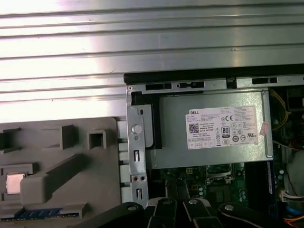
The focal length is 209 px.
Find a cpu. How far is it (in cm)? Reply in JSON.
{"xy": [15, 182], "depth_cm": 35.2}
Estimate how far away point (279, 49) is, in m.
0.40
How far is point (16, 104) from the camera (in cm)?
37.7
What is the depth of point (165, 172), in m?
0.36
